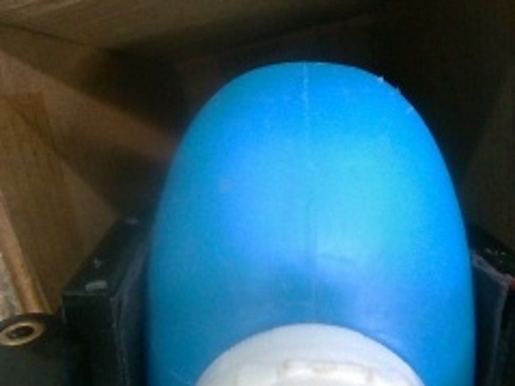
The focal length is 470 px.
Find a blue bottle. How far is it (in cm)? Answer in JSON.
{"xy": [311, 229], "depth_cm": 7.1}
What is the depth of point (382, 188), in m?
0.07
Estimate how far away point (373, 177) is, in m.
0.07
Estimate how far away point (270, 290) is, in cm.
7.0
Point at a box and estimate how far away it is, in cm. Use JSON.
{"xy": [72, 48], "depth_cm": 11.1}
